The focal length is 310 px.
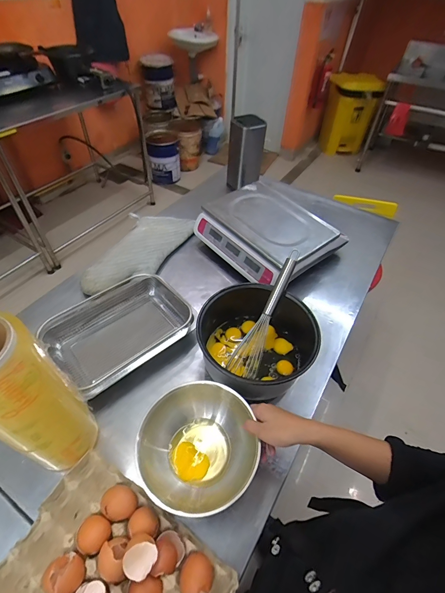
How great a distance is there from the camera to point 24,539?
455 millimetres

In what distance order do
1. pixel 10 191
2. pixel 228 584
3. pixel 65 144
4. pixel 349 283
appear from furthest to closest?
pixel 65 144 → pixel 10 191 → pixel 349 283 → pixel 228 584

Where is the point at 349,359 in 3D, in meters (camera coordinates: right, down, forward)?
(0.818, 0.405, 1.985)

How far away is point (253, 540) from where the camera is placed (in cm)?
49.3

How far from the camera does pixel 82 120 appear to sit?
7.584 feet

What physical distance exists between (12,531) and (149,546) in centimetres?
24.4

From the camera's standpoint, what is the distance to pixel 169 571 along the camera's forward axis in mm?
416

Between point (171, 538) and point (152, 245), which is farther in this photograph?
point (152, 245)

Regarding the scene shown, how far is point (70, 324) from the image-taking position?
0.70 meters

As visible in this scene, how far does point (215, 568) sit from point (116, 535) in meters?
0.15

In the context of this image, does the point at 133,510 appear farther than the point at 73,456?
No

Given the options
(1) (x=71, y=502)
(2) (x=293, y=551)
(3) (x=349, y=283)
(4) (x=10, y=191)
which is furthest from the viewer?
(4) (x=10, y=191)

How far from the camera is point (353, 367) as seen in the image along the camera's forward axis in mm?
2001

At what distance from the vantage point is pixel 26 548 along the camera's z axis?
438 millimetres

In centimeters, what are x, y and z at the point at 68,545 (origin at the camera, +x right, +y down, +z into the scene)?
(-21.6, 35.0, 43.5)

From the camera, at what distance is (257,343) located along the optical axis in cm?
67.0

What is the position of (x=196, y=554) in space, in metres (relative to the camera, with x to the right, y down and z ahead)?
(-0.035, 0.358, 0.429)

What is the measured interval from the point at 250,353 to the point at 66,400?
36.3cm

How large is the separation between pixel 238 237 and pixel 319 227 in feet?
0.73

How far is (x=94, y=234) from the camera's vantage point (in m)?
2.17

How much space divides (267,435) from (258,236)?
0.50 metres

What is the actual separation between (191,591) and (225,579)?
0.05 meters

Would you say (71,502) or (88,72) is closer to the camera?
(71,502)
